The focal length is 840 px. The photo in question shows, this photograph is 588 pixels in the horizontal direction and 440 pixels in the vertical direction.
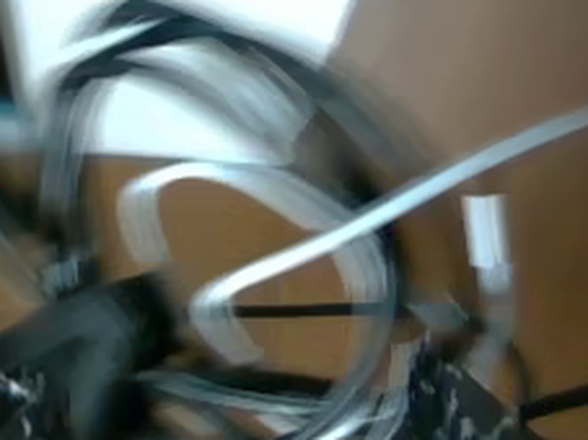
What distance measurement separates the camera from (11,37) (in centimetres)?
92.3

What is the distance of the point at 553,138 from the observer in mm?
410

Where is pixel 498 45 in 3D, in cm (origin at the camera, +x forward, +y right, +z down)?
(47.4, 11.3, -9.8)

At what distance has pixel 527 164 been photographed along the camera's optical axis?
0.436 m

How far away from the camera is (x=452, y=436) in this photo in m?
0.088

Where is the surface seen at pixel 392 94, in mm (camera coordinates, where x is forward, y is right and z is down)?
(662, 76, -99)

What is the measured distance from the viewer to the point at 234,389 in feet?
0.646

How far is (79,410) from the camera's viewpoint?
19.9cm

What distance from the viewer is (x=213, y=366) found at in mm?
204

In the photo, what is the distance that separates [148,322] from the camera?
0.660ft

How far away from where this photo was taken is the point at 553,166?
40.9 centimetres

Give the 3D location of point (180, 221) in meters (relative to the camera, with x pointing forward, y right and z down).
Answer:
(1.091, -0.150, 0.001)
